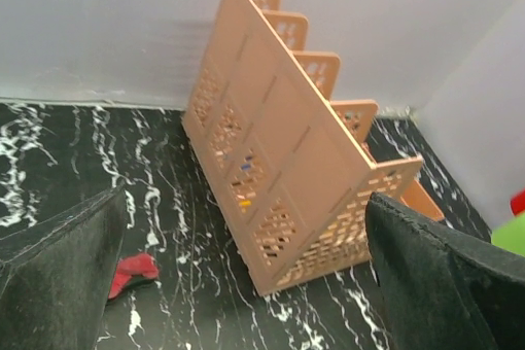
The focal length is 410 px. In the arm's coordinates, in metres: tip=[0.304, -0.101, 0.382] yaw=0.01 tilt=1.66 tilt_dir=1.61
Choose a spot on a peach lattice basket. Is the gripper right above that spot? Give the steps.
Peach lattice basket: pixel (289, 167)
Spot straight below the gripper: below the picture
Gap right in the picture: about 0.118 m
Gap up in the picture: about 0.215 m
Picture right, in the arm's axes = (cos(yaw), sin(yaw)) = (cos(0.01), sin(0.01)) = (1.000, 0.010)
Picture up, in the arm's axes = (-sin(yaw), cos(yaw)) = (-0.010, 1.000)
Move = gap right * picture right + gap up * picture up = 0.118 * (1.000, 0.010) + 0.215 * (-0.010, 1.000) = (0.116, 0.216) m
Target = tip + move = (0.304, -0.101) + (0.116, 0.216) = (0.420, 0.115) m
Distance to move = sqrt(0.116^2 + 0.216^2) = 0.245 m
Lined up (within 0.02 m)? 0.245 >= 0.02, so no
